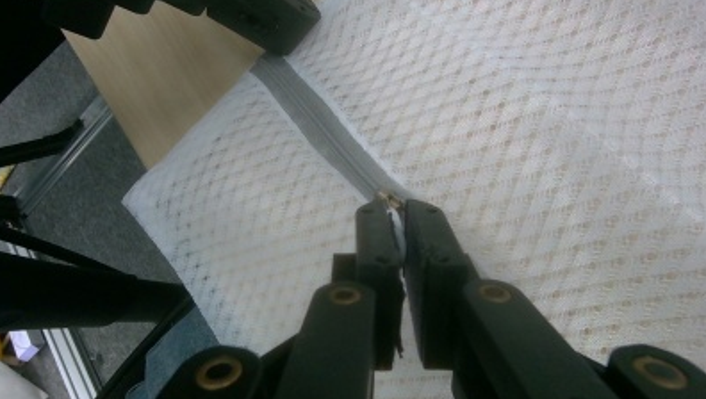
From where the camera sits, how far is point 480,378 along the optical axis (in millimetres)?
61

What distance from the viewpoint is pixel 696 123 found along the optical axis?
12.0 centimetres

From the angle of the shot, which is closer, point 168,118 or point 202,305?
point 202,305

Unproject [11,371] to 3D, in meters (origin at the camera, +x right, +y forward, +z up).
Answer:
(-0.854, 0.975, -0.431)

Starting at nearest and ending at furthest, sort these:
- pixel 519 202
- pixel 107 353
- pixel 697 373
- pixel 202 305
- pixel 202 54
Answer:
1. pixel 697 373
2. pixel 519 202
3. pixel 202 305
4. pixel 202 54
5. pixel 107 353

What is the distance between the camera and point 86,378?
3.196 feet

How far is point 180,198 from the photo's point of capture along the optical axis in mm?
174

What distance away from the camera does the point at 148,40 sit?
0.21 m

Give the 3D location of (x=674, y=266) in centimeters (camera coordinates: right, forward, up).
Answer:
(9.9, 11.7, -2.1)

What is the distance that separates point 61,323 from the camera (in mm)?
311

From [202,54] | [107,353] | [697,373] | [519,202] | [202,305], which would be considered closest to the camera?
[697,373]

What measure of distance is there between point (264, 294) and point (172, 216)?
5.6 cm

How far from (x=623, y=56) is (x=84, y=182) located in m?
1.25

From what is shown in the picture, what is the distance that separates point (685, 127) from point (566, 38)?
0.05 meters

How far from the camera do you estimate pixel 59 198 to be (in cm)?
108.7

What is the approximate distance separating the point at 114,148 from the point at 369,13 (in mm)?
1090

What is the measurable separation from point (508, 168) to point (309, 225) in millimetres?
80

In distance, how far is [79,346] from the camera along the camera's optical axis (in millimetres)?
1006

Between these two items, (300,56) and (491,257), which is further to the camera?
(300,56)

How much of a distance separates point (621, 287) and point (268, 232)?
129mm

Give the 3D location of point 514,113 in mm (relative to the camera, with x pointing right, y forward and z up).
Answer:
(59, 140, 31)

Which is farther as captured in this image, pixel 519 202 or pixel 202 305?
pixel 202 305

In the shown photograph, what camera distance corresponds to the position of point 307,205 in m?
0.16
